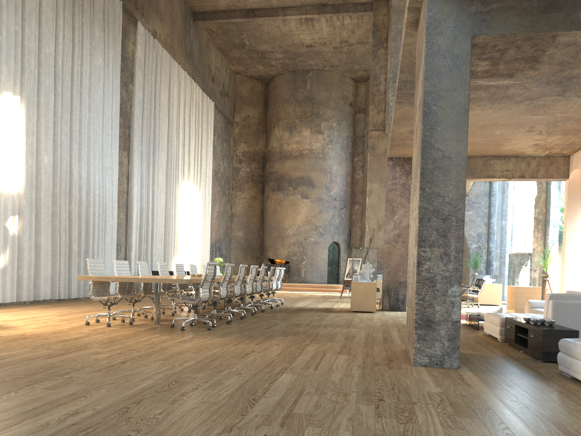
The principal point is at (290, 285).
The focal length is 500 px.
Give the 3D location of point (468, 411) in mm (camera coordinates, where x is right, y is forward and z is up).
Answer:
(1204, 3376, -851)

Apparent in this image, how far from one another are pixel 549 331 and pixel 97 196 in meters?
12.0

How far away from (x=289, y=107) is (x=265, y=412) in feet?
83.8

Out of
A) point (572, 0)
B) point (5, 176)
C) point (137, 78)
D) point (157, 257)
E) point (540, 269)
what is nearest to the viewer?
point (572, 0)

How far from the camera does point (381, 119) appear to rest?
63.7 feet

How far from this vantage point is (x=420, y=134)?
5083 mm

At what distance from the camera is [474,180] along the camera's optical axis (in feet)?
40.5

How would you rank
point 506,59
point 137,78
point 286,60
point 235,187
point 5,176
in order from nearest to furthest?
point 506,59 → point 5,176 → point 137,78 → point 286,60 → point 235,187

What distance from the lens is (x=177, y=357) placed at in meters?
5.10

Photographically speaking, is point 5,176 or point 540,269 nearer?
point 5,176

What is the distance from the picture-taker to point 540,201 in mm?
15987

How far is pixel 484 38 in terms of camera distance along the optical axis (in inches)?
193

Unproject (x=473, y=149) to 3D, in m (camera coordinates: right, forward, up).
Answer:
(4.21, 11.48, 3.13)

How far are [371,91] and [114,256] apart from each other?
11737 mm

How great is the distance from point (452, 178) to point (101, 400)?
3.74 m

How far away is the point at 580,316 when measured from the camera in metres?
6.90

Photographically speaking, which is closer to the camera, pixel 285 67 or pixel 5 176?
pixel 5 176

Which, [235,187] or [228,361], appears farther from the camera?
[235,187]

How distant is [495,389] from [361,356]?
67.2 inches

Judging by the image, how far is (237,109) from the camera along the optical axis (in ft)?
89.2

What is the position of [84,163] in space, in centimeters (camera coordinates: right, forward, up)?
(-542, 1314, 322)

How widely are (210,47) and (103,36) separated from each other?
1025cm

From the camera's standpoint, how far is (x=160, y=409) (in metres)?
3.21
